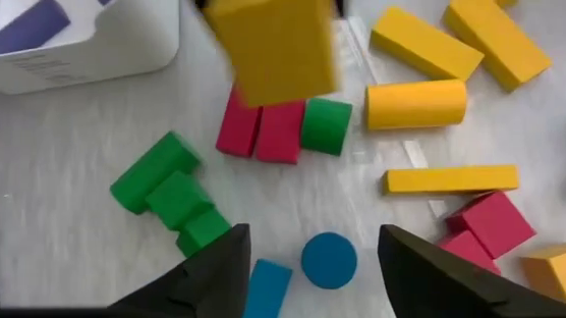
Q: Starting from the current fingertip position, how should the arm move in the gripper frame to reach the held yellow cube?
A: 13 mm left, 59 mm up and 0 mm forward
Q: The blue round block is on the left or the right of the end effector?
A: right
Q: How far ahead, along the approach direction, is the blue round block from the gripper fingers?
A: about 51 mm
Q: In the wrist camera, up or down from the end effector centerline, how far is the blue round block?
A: 42 mm down
